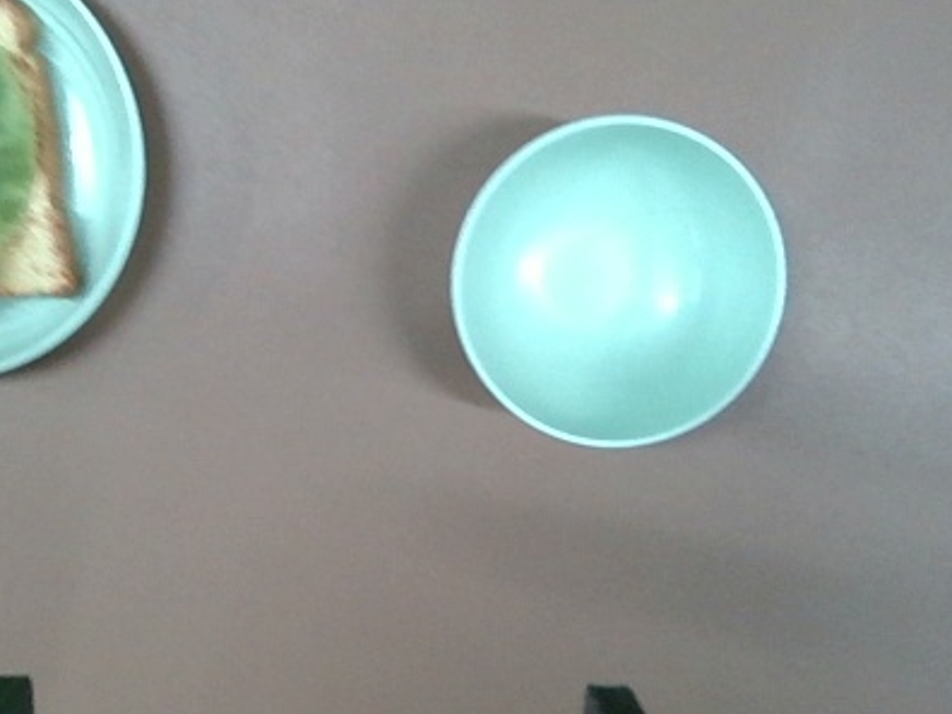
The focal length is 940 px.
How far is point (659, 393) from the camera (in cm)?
40.6
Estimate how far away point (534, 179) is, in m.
0.392
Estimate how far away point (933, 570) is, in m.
0.450
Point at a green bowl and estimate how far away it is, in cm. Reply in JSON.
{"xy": [619, 265], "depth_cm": 41.9}
